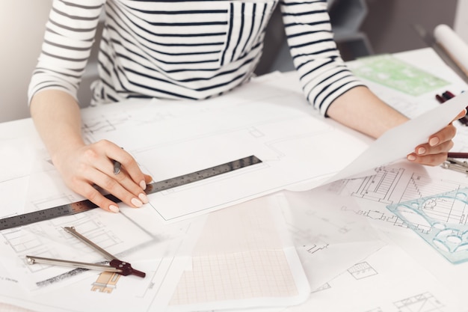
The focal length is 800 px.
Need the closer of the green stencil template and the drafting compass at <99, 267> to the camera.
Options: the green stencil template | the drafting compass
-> the drafting compass
